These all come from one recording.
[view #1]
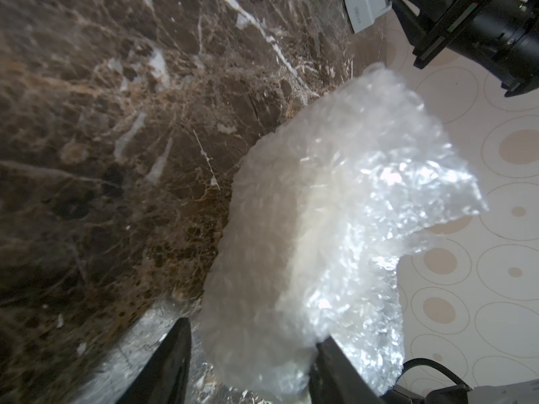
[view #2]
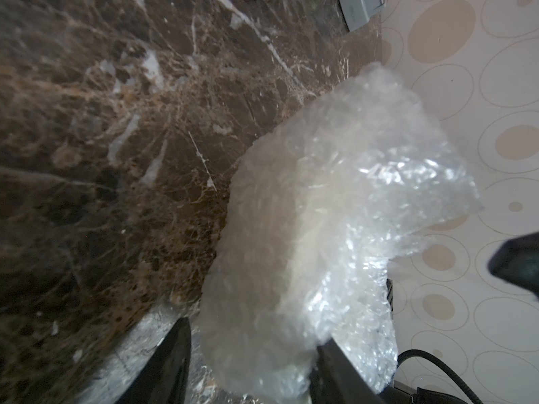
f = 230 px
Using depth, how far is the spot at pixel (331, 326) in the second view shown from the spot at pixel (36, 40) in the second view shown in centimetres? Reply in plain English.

The distance of the spot at pixel (331, 326) in the second view shown from the spot at pixel (36, 40) in the second view shown is about 13.1 cm.

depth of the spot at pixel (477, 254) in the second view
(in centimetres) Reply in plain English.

From where the picture was taken, the spot at pixel (477, 254) in the second view is about 52.5 cm away.

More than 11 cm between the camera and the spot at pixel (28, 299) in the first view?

no

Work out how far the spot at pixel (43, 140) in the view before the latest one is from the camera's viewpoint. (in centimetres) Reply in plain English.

The spot at pixel (43, 140) in the view before the latest one appears at a camera distance of 6.9 cm.

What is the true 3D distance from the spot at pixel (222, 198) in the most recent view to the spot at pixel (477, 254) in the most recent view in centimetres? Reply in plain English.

The distance separating the spot at pixel (222, 198) in the most recent view and the spot at pixel (477, 254) in the most recent view is roughly 61.1 cm.

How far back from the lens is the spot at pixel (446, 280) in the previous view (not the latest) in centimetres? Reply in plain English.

The spot at pixel (446, 280) in the previous view (not the latest) appears at a camera distance of 55.8 cm.

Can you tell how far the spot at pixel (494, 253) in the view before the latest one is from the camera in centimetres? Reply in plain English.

The depth of the spot at pixel (494, 253) in the view before the latest one is 51.0 cm.

